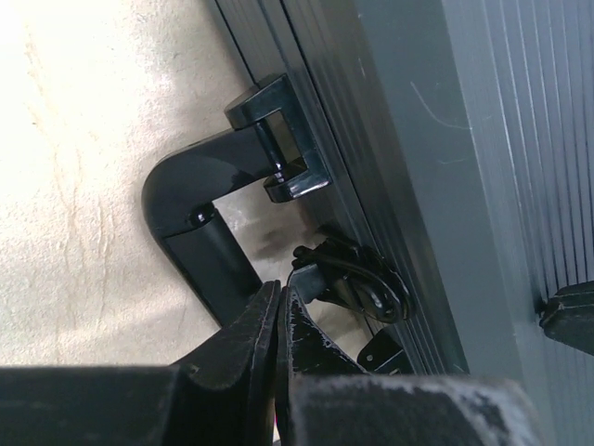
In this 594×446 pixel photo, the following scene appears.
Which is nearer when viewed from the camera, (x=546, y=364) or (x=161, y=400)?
(x=161, y=400)

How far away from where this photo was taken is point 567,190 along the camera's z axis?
0.12 m

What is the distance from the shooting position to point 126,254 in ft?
0.51

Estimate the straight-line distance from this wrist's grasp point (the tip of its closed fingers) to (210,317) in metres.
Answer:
0.05

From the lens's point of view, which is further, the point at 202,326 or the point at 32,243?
the point at 202,326

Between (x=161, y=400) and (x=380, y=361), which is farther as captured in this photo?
(x=380, y=361)

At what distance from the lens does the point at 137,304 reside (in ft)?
0.53

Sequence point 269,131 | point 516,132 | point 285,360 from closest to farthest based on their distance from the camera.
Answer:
point 285,360 < point 516,132 < point 269,131

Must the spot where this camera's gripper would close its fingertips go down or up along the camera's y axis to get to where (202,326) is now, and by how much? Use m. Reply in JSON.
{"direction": "down", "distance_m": 0.021}

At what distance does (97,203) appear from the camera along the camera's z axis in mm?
146

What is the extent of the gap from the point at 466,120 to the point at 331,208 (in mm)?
64

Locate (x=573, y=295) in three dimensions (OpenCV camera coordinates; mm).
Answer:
(78, 20, 111)

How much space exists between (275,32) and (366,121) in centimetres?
3.9

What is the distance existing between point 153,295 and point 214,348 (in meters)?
0.09

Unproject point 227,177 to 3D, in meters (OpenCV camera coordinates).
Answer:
(-0.022, -0.015, 0.130)

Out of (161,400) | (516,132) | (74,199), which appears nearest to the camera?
(161,400)

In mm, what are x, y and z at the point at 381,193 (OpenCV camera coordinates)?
(23, -8, 108)

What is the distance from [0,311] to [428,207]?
0.485 ft

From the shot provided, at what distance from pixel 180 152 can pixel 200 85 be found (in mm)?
36

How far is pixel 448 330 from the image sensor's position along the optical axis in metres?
0.12

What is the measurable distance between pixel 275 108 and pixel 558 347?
125 millimetres

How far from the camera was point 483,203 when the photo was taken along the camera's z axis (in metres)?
0.10

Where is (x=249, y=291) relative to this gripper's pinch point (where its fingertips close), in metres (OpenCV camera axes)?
(-0.013, 0.001, 0.008)

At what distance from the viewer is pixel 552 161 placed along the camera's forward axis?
111 millimetres

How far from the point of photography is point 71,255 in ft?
0.48

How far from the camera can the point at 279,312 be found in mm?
111

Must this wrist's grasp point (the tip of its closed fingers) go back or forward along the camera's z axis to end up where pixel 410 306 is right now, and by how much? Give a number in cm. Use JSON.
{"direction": "back", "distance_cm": 2.1}
